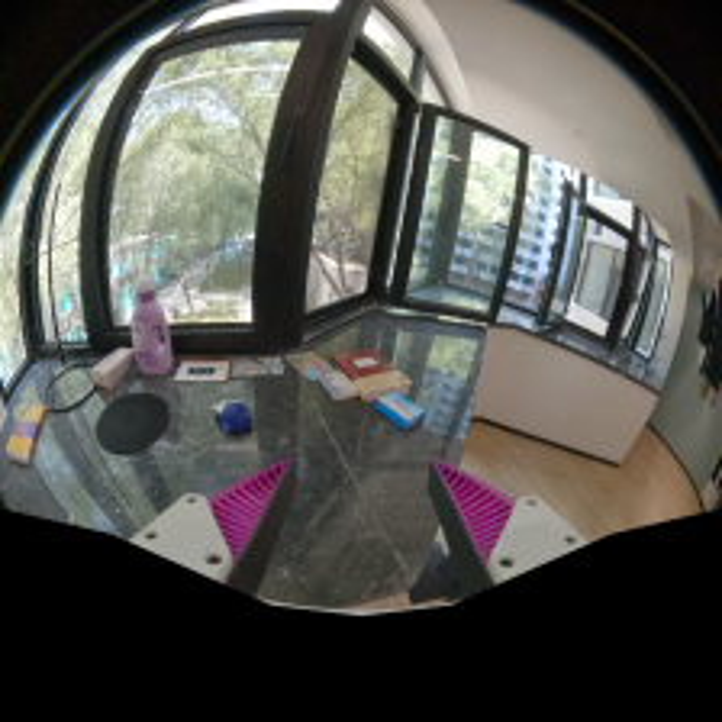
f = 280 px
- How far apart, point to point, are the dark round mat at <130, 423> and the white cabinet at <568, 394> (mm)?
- Approximately 2533 millimeters.
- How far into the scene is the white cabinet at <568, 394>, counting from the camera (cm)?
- 177.0 centimeters from the camera.
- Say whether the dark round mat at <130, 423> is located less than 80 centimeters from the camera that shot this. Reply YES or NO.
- YES
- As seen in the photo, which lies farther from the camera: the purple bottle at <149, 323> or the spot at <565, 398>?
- Looks like the spot at <565, 398>.
